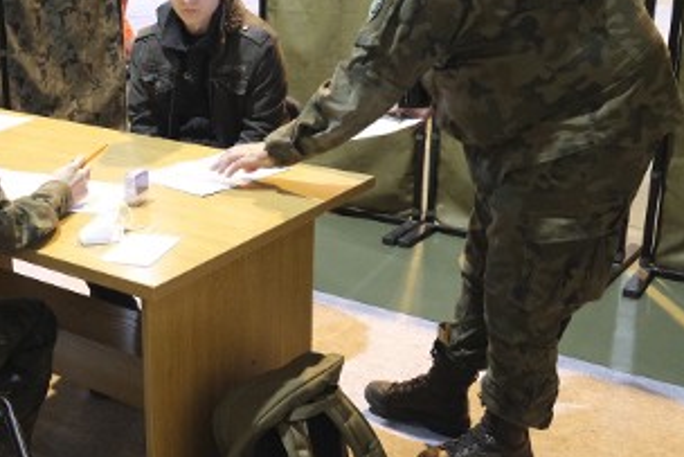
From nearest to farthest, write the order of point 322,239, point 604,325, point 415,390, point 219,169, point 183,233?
1. point 183,233
2. point 219,169
3. point 415,390
4. point 604,325
5. point 322,239

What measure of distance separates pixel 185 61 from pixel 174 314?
4.17 feet

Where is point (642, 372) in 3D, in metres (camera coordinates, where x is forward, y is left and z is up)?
(3.02, -0.86, -0.42)

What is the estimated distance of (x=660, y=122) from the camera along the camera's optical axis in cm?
217

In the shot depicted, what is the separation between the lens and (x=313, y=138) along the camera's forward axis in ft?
6.87

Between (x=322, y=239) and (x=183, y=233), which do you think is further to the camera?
(x=322, y=239)

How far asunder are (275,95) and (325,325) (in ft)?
2.63

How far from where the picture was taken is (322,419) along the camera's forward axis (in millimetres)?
2006

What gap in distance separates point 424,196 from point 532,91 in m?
2.16

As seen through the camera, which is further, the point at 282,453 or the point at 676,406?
the point at 676,406

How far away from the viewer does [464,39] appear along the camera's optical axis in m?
2.03

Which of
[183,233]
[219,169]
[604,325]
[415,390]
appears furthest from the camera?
[604,325]

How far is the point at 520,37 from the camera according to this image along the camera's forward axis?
2.01 m

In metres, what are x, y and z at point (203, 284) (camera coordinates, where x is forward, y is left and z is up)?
(1.93, 0.28, -0.11)

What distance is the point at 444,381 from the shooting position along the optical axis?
262 centimetres

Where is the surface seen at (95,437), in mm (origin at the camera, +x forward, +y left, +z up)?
(2547, 655, -559)

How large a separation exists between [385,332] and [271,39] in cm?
101

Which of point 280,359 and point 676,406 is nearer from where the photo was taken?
point 280,359

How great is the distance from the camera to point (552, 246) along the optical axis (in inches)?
86.3

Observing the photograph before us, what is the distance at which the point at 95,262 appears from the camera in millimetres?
1758

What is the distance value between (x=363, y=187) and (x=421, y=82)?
303 mm

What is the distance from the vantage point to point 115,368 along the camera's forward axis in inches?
90.3

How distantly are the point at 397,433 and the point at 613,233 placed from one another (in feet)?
2.65
